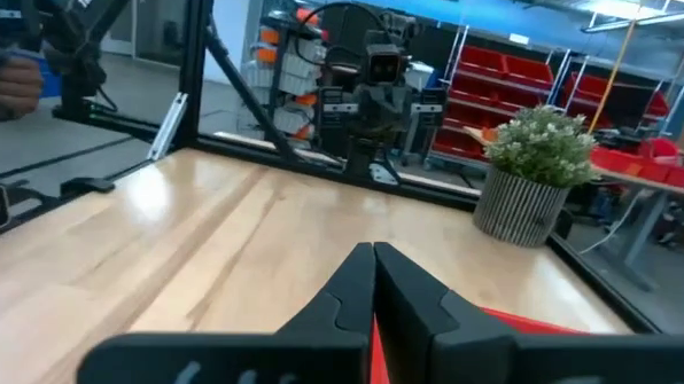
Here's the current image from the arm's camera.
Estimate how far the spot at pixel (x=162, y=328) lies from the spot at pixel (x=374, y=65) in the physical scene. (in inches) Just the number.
16

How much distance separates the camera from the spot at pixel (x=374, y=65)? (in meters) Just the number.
0.52

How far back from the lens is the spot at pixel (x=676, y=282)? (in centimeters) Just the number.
239

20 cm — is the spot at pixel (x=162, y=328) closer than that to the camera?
No

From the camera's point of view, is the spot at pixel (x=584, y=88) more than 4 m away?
No

